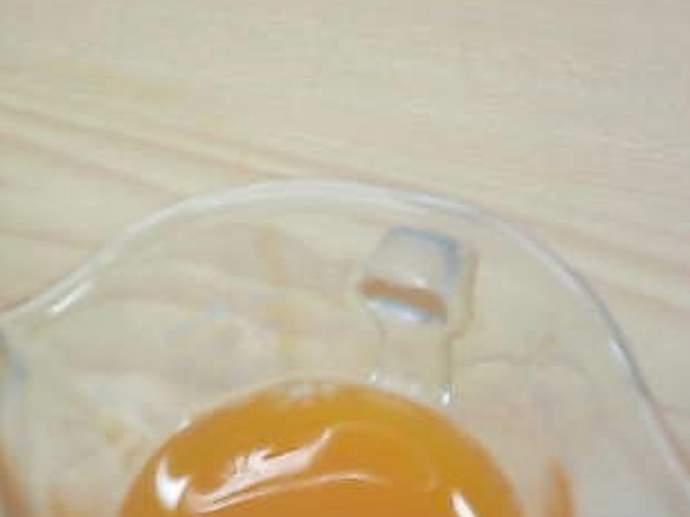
The segment joining the surface at 43,354 and the surface at 124,277 has a length of 2.4 cm.
Along the camera's viewing axis, the surface at 275,228 is 20.8 cm out.
Measured from the camera, the closer of the surface at 210,109 and the surface at 547,275 is the surface at 547,275.
The actual distance between the surface at 210,109 and the surface at 165,198 is close to 3.5 cm.
The surface at 255,219 is at a depth of 21.0 cm.
The direct distance between the surface at 275,228 and the surface at 255,219 works out to 0.5 cm.
From the lens, the surface at 43,354 is about 18.0 cm away.
The distance between the lens and the surface at 165,198 is 21.6 cm.
